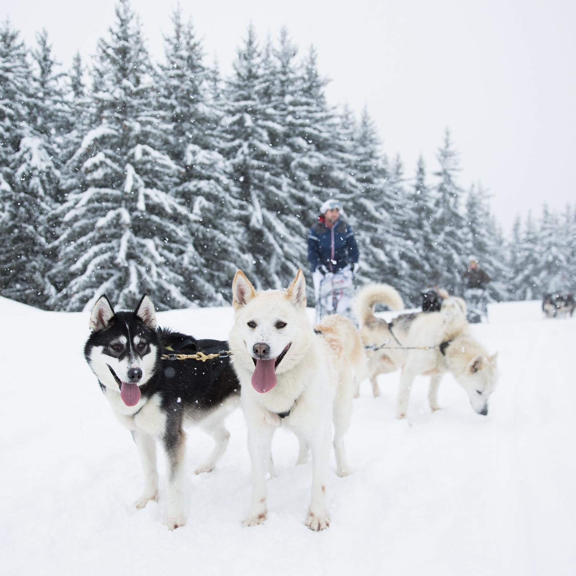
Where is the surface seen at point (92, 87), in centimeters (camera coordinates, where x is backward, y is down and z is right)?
(-1681, -865, -841)

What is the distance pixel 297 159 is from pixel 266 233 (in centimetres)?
388

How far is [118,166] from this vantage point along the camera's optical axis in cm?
1363

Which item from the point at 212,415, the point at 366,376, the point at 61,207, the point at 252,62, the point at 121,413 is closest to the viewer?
the point at 121,413

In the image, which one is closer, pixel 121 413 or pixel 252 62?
pixel 121 413

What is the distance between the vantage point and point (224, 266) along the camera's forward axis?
16016mm

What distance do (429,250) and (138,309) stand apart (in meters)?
25.3

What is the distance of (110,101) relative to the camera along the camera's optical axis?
13859 millimetres

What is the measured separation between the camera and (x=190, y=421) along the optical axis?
301 centimetres

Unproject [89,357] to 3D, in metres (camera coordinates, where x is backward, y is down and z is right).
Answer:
(-2.60, 0.46, -1.32)

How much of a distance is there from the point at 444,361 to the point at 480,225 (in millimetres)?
28671

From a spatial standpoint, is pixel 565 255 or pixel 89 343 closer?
pixel 89 343

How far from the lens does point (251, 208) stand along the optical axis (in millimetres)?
16828

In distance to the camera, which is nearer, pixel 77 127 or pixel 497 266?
pixel 77 127

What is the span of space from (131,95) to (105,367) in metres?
14.7

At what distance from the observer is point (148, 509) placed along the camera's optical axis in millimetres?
2654

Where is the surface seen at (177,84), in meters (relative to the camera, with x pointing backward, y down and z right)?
(-15.78, -8.22, -4.49)

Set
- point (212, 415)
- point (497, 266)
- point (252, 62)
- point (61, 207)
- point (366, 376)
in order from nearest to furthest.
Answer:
1. point (212, 415)
2. point (366, 376)
3. point (61, 207)
4. point (252, 62)
5. point (497, 266)

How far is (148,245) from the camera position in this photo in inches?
522

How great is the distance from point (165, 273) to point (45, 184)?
24.3 ft

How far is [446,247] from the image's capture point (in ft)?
85.0

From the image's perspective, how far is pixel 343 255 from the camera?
22.0ft

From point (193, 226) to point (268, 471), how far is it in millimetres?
13126
